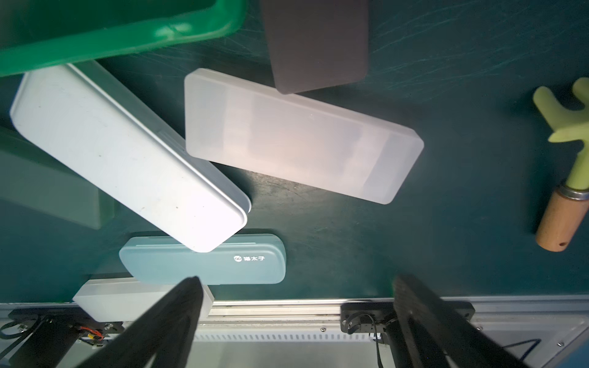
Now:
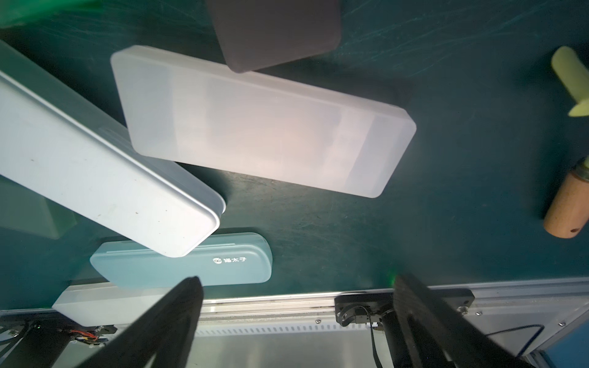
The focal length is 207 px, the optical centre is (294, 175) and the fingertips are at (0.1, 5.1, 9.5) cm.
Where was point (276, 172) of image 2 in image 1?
[302, 177]
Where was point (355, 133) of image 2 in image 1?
[373, 147]
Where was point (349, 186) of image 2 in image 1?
[364, 192]
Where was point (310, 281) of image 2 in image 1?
[319, 286]
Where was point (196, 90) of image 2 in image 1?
[247, 105]
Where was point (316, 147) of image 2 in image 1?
[337, 158]
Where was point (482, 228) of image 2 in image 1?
[480, 240]
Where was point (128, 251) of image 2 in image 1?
[156, 245]
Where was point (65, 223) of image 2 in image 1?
[107, 215]
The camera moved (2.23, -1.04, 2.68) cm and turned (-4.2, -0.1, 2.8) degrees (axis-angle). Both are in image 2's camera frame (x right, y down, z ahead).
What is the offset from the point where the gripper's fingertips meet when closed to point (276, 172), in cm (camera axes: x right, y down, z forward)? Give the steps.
Match in image 1: (302, 177)
Lens distortion: small
Without the rotation = (302, 177) rotated by (4.2, 0.1, -2.8) degrees = (302, 161)
Shift in x = 302 - 276 = 26 px
Pixels from centre = 302 - 294 = 8 px
Depth = (focal length · move right - pixels from centre · move ahead) / shift = (207 · 2.23 - 8 · 2.68) / 26 = (461.61 - 21.44) / 26 = 440.17 / 26 = 16.9 cm
Right of the camera = (x - centre x) · depth / focal length = (276 - 294) · 16.9 / 207 = -1.5 cm
Down from the camera = (y - centre y) · depth / focal length = (172 - 175) · 16.9 / 207 = -0.2 cm
Offset = (right, down, depth) - fingertips = (-1.5, -0.2, 16.9) - (0.1, 5.1, 9.5) = (-1.6, -5.3, 7.4) cm
Is that point where the fingertips would close? no
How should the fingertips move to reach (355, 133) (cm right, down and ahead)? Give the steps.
Match in image 1: (373, 147)
Lens distortion: small
Without the rotation = (373, 147) rotated by (4.2, 0.1, -2.8) degrees = (373, 127)
Shift in x = 373 - 355 = 18 px
Pixels from centre = 373 - 294 = 79 px
Depth = (focal length · move right - pixels from centre · move ahead) / shift = (207 · 2.23 - 79 · 2.68) / 18 = (461.61 - 211.72) / 18 = 249.89 / 18 = 13.9 cm
Right of the camera ≈ 4.1 cm
Down from the camera ≈ -2.6 cm
Offset = (right, down, depth) - fingertips = (4.1, -2.6, 13.9) - (0.1, 5.1, 9.5) = (4.0, -7.7, 4.4) cm
Is that point where the fingertips would close? no
